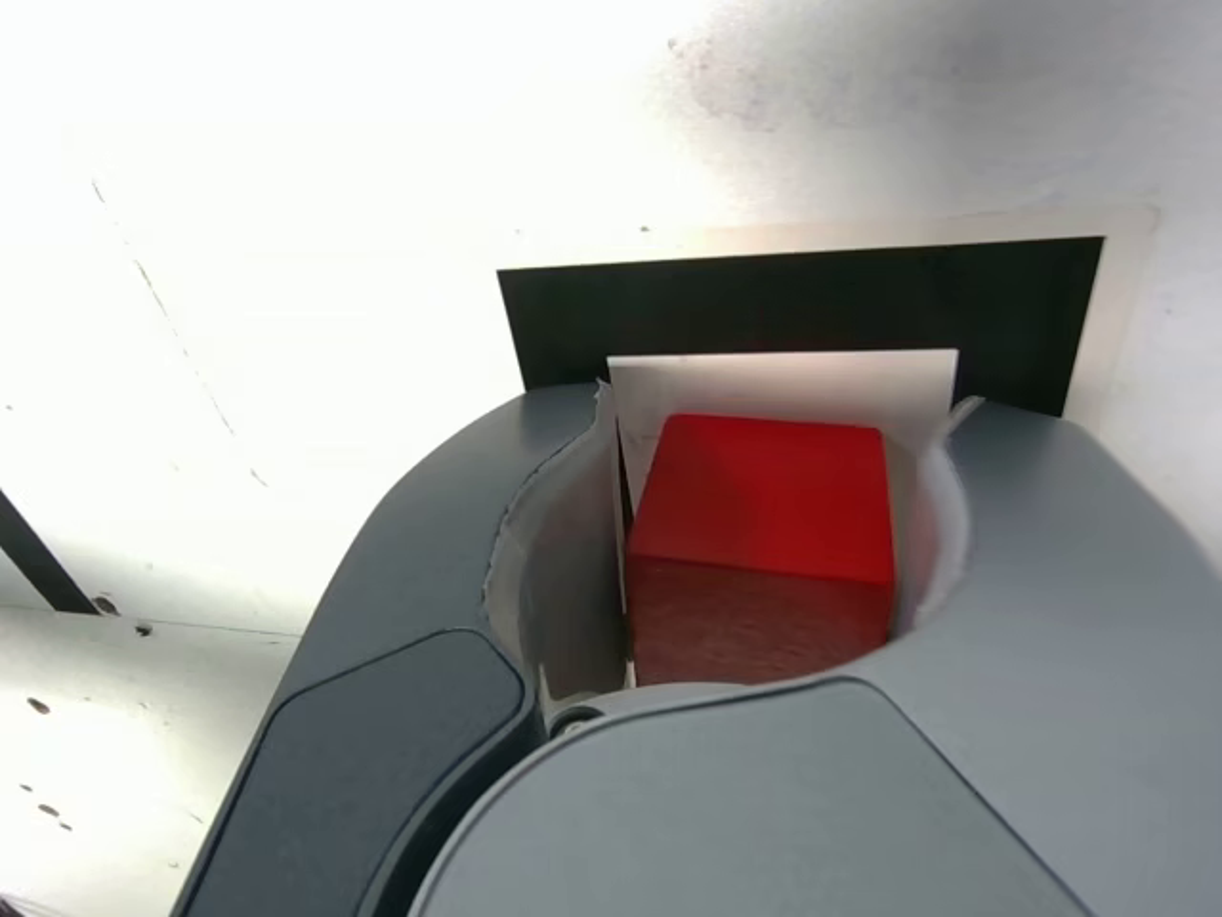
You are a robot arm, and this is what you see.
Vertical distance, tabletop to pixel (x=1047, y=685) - 7.7 cm.
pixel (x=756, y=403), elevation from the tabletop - 0.0 cm.
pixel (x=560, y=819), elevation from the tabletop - 9.5 cm.
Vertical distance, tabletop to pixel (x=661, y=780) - 9.1 cm.
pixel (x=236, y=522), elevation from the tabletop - 0.0 cm.
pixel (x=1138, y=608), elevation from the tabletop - 6.6 cm.
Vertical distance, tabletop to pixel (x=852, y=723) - 8.4 cm.
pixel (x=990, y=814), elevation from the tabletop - 9.0 cm.
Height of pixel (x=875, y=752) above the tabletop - 8.6 cm.
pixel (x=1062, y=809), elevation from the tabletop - 8.8 cm.
